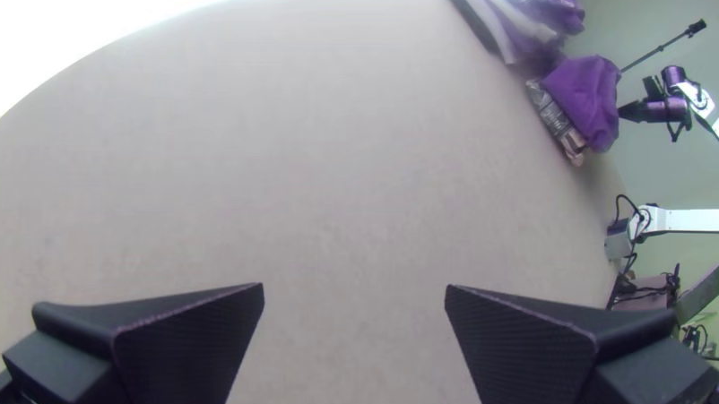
Comparing the surface at x=251, y=236 and the t-shirt near x=584, y=95, the more distant object is the t-shirt near x=584, y=95.
Between the surface at x=214, y=67 and the surface at x=563, y=247, the one that comes first in depth is the surface at x=214, y=67.
The distance separating the surface at x=534, y=248 and the t-shirt near x=584, y=95 is roughly 303 mm.
The actual distance between the surface at x=155, y=56 and the surface at x=280, y=330 is close to 310 mm.
The front-to-back separation from the surface at x=155, y=56 back to the surface at x=534, y=248 is 132 mm.
